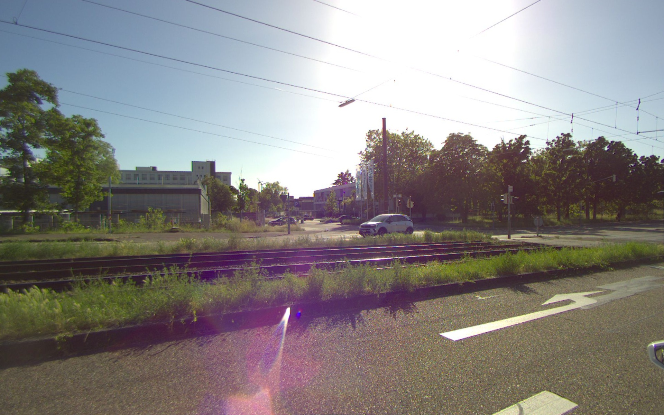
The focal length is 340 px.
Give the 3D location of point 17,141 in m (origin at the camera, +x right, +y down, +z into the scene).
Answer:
(-19.71, -4.09, 21.17)

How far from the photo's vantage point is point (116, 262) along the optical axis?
9540mm

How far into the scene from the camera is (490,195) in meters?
46.3

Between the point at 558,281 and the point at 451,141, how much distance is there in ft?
141

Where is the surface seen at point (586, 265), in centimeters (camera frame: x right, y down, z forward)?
(683, 143, 925)

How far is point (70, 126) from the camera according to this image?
2103 cm

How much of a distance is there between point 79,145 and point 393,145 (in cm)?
4728

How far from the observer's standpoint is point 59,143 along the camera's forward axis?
21.3m

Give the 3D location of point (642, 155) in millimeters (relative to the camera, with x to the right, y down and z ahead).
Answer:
(65559, -11201, 72403)

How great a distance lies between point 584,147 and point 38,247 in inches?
2929

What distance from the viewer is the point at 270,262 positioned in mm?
9430

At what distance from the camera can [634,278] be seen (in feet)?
25.8

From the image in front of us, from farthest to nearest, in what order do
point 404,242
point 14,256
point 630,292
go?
point 404,242, point 14,256, point 630,292

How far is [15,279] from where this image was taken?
6759 mm

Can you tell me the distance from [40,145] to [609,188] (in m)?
76.5

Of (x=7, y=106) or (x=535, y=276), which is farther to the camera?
(x=7, y=106)

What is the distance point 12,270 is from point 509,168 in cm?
4837

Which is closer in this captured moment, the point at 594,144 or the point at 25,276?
the point at 25,276

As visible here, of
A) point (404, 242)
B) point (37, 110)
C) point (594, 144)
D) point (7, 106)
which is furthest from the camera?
point (594, 144)

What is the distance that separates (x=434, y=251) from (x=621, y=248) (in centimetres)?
583

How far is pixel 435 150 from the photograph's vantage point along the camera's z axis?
161 feet

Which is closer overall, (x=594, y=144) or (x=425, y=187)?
(x=425, y=187)

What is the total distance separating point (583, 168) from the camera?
5879 cm
